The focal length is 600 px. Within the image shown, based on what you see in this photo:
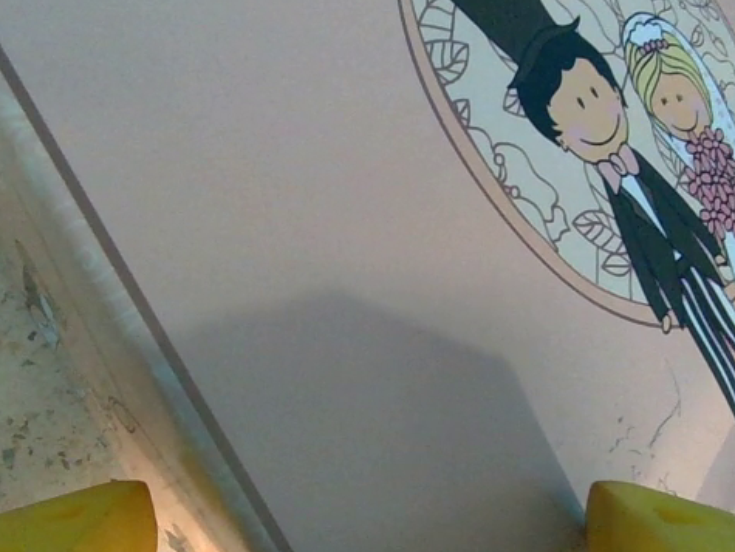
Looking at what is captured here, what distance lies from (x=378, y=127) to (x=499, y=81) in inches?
1.24

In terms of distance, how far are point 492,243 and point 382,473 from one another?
4.2 cm

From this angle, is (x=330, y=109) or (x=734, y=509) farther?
(x=734, y=509)

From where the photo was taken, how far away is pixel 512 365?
96 mm

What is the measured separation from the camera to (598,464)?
10.0 cm

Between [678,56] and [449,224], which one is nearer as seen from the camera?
[449,224]

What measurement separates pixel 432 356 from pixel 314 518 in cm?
2.9

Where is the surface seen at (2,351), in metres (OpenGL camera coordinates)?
(-0.084, -0.017, -0.135)

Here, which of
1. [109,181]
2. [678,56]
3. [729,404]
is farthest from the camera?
[678,56]

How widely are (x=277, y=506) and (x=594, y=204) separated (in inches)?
3.24

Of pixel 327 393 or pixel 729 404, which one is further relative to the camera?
pixel 729 404

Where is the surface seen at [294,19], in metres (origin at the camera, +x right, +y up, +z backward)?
(-0.011, 0.039, -0.093)

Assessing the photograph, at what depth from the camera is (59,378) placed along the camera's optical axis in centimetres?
13.9

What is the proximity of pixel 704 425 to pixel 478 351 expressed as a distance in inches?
2.23

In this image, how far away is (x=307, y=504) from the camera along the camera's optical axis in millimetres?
73

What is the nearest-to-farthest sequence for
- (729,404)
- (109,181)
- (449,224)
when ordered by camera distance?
(109,181)
(449,224)
(729,404)

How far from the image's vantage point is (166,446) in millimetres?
81

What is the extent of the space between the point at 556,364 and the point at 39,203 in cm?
8.0

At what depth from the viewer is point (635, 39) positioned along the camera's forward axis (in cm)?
14.1

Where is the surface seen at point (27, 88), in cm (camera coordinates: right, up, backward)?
(-4.1, 2.2, -7.2)

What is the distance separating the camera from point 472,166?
10.3cm

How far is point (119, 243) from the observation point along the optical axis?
0.071m

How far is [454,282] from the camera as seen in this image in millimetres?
94
